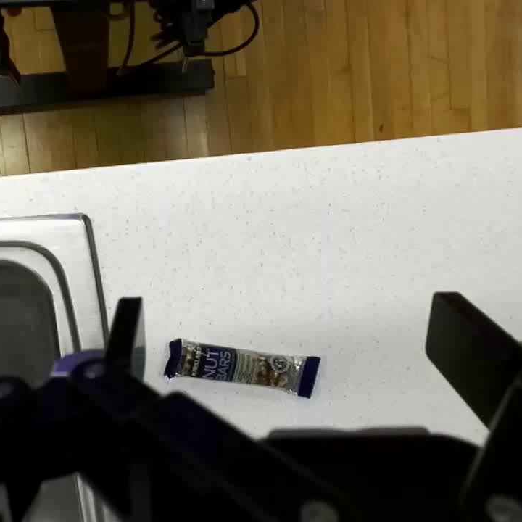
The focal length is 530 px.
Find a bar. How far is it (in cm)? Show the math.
Position in the image: (242, 367)
Endpoints: (168, 357), (316, 378)
Apparent size = √((316 - 168)² + (378 - 357)²) = 149 px
True size ≈ 16.2 cm
Distance from the camera = focal length × true size / apparent size = 530 × 16.2 / 149 = 57.6 cm
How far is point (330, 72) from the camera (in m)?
1.427
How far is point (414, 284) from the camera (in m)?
0.584
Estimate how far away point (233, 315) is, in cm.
55.6
